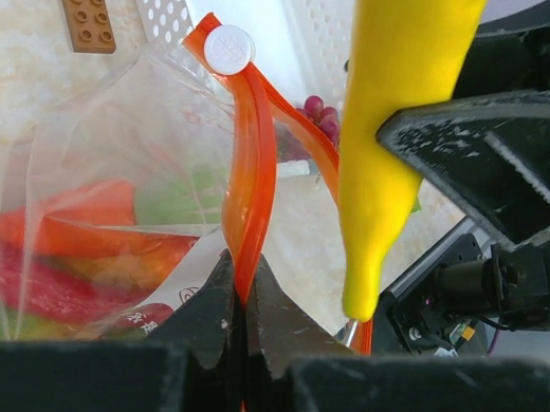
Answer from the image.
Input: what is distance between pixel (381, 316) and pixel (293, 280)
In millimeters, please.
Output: 116 mm
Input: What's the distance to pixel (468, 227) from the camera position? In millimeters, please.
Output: 603 mm
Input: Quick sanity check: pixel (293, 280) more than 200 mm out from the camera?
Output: yep
